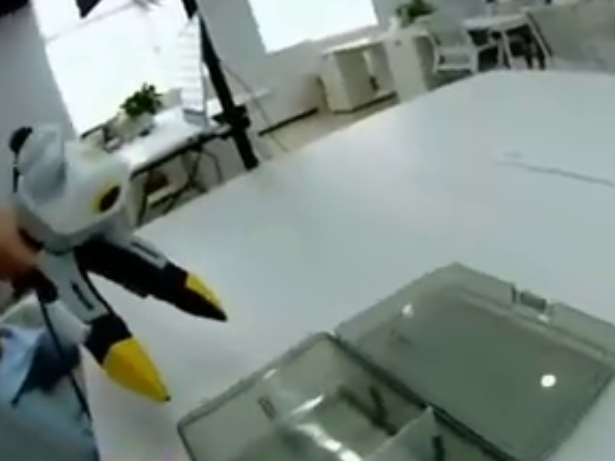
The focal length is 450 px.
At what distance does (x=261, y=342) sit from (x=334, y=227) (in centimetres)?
20.3

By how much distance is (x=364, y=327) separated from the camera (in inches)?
11.68

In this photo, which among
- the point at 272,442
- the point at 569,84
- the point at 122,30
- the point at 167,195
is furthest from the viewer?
the point at 122,30

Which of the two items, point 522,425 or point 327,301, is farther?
point 327,301

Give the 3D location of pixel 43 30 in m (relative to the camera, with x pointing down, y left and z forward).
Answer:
(-2.192, 2.845, 3.915)

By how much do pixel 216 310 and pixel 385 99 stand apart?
4774mm

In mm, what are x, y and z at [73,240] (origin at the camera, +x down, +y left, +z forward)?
(3, 164, 287)

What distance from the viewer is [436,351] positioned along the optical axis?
0.872ft

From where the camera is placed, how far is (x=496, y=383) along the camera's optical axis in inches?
8.99

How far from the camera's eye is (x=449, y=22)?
3332mm

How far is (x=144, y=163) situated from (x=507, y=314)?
0.765 meters

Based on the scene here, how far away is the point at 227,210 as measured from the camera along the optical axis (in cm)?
73.0

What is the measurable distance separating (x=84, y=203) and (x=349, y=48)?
4.706 meters

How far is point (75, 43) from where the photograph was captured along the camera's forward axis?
13.409 feet

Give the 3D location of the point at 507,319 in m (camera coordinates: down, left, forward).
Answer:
(0.057, -0.131, 0.273)

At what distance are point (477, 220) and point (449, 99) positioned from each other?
0.639m

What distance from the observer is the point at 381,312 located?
305 mm

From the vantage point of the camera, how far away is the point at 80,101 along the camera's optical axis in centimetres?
422.4

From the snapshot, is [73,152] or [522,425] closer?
[522,425]

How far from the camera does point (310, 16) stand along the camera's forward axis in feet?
16.444

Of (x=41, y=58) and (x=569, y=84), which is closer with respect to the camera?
(x=569, y=84)

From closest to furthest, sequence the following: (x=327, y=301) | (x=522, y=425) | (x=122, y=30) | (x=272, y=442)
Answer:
(x=522, y=425)
(x=272, y=442)
(x=327, y=301)
(x=122, y=30)

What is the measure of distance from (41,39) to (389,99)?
387.4 cm
